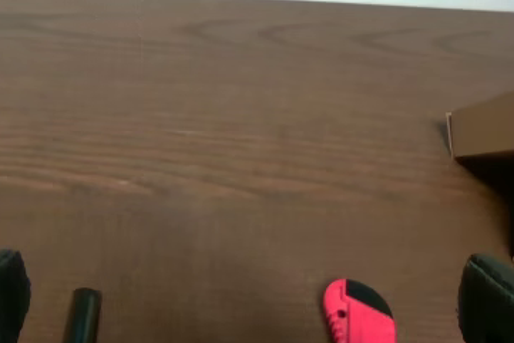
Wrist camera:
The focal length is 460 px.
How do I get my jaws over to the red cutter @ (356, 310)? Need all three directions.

It's 6.3 centimetres right, 12.9 centimetres down and 10.2 centimetres forward.

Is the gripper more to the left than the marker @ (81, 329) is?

no

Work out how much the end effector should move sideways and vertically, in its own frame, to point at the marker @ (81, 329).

To center the marker @ (81, 329) on the tool axis, the gripper moves 7.8 centimetres left and 12.6 centimetres down.

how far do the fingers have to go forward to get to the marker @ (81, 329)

8.8 centimetres ahead.

